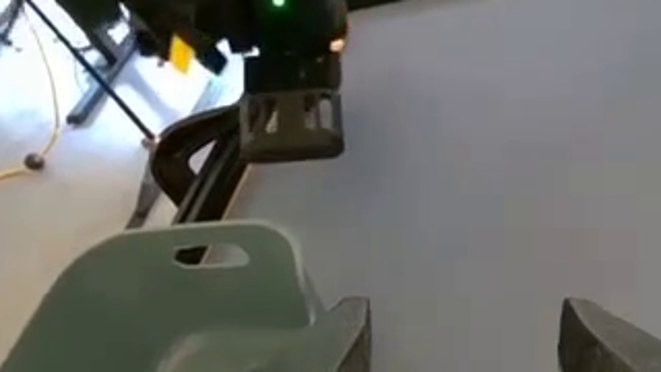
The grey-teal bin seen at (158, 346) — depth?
14.5 in, roughly.
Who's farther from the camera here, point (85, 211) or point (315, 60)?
The farther one is point (85, 211).
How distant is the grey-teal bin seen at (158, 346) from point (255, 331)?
My estimate is 2.2 in.
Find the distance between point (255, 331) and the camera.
Looks like 13.9 in.
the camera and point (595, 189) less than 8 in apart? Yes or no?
No
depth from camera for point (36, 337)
12.8 in from the camera.
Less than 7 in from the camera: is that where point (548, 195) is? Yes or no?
No
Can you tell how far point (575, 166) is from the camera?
About 13.3 in.
